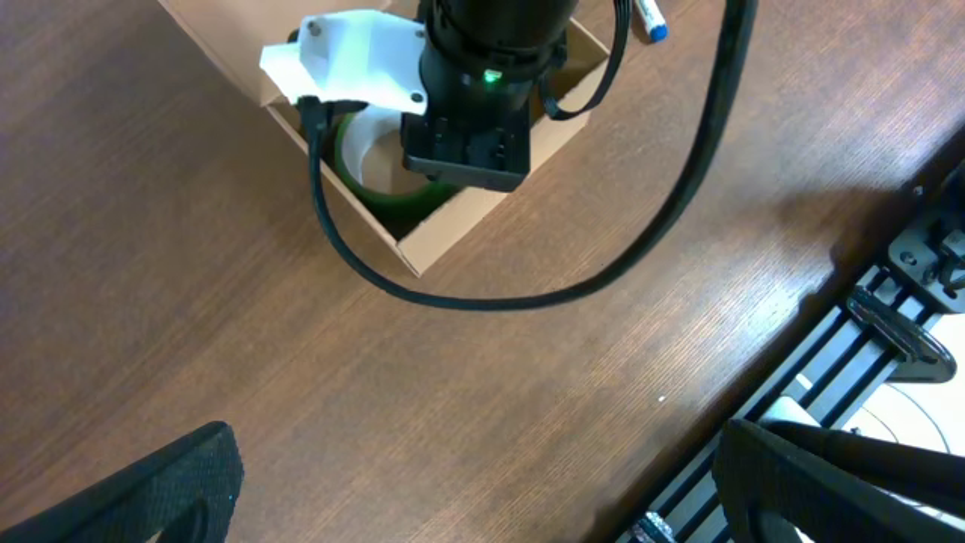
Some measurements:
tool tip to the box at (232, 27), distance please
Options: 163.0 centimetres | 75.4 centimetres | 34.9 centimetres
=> 34.9 centimetres
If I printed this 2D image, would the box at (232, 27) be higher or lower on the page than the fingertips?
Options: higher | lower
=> higher
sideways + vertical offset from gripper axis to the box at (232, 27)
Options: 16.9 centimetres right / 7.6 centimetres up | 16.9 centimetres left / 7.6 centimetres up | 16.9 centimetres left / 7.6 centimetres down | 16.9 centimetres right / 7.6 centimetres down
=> 16.9 centimetres left / 7.6 centimetres up
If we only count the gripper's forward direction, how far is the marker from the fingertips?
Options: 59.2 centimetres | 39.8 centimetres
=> 39.8 centimetres
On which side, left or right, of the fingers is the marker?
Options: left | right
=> right
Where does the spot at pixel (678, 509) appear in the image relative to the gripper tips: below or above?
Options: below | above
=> below
